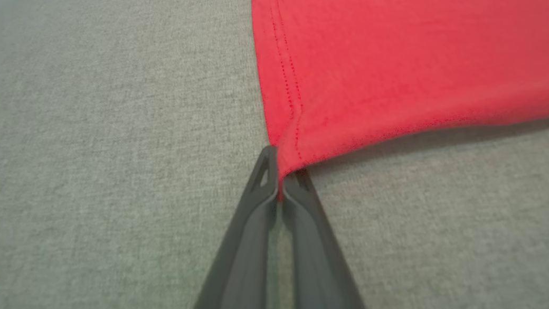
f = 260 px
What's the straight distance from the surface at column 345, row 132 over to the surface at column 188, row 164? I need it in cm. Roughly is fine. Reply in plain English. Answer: Somewhere around 6 cm.
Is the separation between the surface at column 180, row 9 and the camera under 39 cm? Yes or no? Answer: yes
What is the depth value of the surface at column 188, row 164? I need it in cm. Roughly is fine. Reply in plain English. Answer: Depth: 11 cm.
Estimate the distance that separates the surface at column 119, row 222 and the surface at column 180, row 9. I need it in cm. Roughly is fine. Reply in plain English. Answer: Around 14 cm.
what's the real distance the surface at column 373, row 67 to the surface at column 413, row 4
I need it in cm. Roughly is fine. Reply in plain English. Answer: Straight line: 5 cm.
